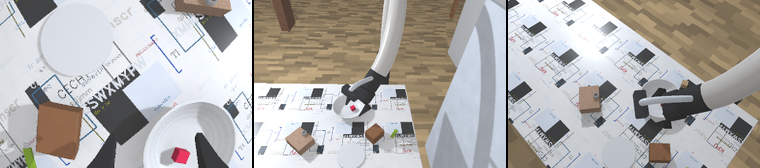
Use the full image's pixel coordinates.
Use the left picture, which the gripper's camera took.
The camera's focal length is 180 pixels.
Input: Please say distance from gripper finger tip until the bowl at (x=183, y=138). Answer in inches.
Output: It's 4.6in.
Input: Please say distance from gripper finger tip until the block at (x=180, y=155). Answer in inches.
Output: It's 4.2in.
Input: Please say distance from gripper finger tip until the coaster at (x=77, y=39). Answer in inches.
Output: It's 6.0in.
